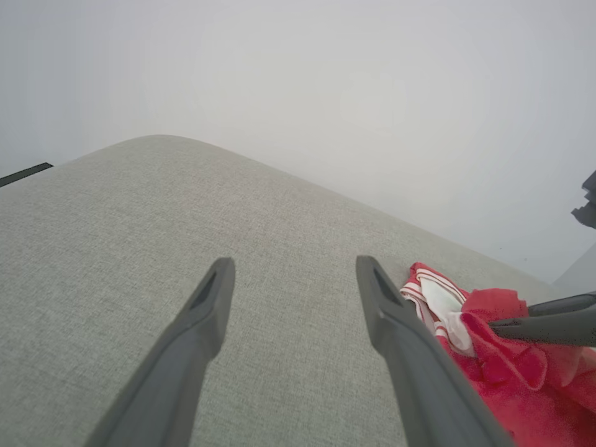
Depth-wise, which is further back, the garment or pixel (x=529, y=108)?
pixel (x=529, y=108)
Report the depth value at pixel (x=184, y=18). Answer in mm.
~566mm
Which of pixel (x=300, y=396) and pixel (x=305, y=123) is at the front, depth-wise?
pixel (x=300, y=396)
